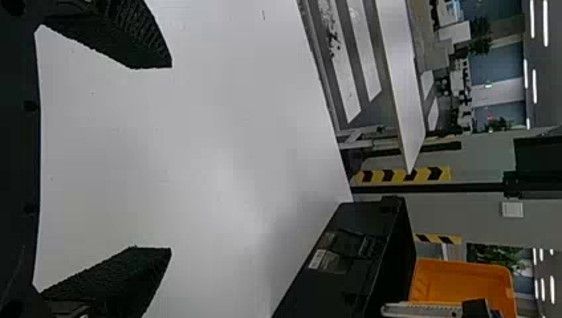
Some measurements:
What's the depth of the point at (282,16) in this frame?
56 centimeters
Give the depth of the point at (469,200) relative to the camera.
228 centimeters
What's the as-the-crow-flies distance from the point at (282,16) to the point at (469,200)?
237 centimeters
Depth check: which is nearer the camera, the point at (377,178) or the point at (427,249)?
The point at (377,178)
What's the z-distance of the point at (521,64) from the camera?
1020 centimeters
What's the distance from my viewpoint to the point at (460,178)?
230 centimeters
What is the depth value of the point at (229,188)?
41 centimeters
